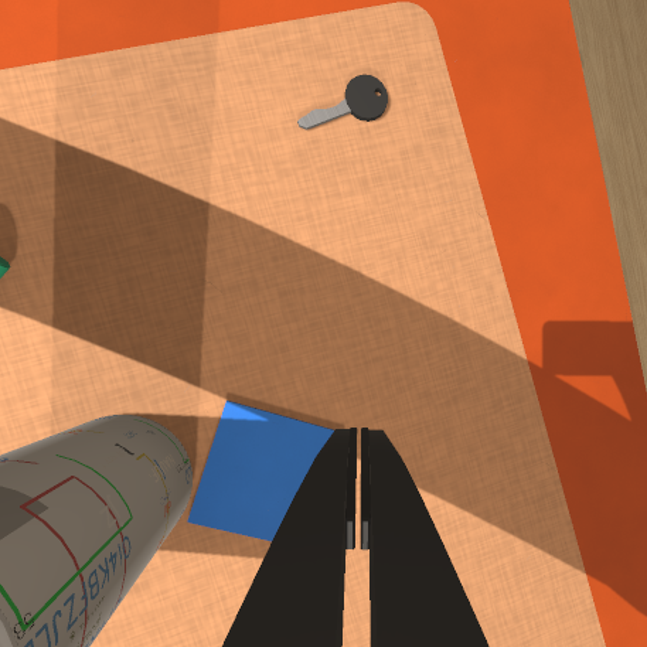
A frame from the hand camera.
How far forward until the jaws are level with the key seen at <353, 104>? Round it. 7 inches
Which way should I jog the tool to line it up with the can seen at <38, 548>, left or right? left
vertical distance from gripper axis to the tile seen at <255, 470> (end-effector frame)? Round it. 3 inches down
